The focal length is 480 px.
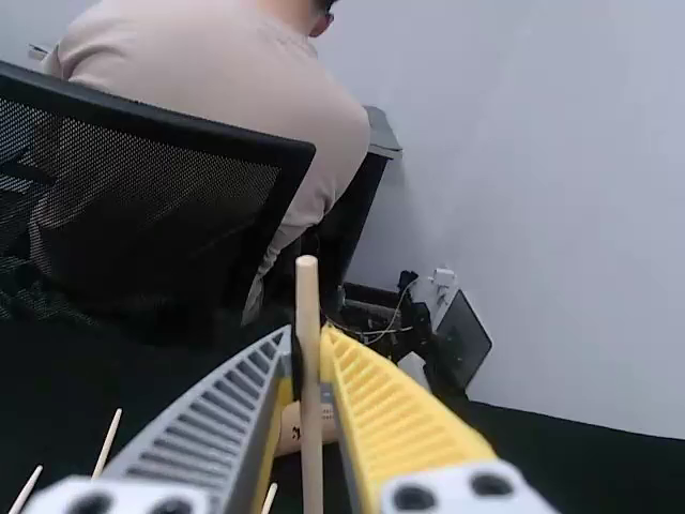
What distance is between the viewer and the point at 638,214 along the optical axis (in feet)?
2.705

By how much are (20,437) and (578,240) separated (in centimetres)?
93.1

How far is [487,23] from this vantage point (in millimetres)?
1270

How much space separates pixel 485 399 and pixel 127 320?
825 millimetres

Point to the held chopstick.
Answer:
[307,300]

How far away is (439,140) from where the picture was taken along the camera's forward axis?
142.1 cm

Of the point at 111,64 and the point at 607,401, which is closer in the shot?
the point at 111,64

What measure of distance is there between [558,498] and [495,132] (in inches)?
39.86

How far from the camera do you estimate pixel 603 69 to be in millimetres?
941

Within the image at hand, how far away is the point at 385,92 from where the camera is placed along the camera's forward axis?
1437 mm

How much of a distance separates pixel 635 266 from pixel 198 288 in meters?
0.713

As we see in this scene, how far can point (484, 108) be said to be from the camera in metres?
1.347

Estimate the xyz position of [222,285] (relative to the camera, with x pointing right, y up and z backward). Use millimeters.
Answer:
(-179, -44, -720)

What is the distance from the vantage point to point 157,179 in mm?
549

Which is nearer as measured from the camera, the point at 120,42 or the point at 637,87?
the point at 120,42

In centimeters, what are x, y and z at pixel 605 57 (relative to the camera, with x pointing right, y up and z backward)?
(50.8, 38.4, -93.7)

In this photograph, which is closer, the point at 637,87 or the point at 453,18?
the point at 637,87

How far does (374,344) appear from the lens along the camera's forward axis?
4.968 feet
